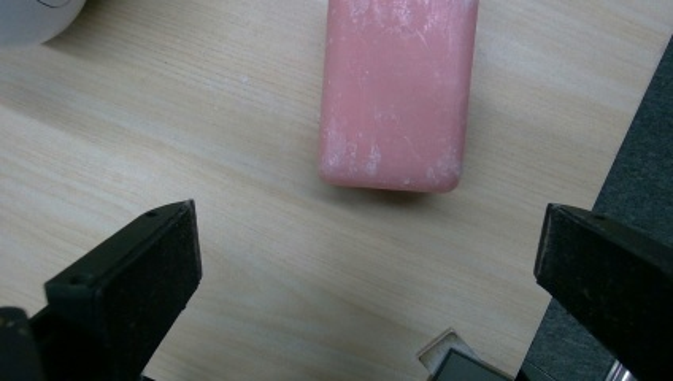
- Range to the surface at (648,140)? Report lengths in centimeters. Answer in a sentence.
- Relative to the camera, the surface at (648,140) sits at a depth of 78.6 cm.
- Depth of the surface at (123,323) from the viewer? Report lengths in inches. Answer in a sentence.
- The z-distance from the camera to the surface at (123,323) is 2.4 in.
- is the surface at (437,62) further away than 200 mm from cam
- no
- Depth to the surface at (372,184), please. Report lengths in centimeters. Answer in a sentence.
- Measured from the camera, the surface at (372,184) is 12.5 cm away.
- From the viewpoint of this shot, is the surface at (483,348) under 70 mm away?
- no
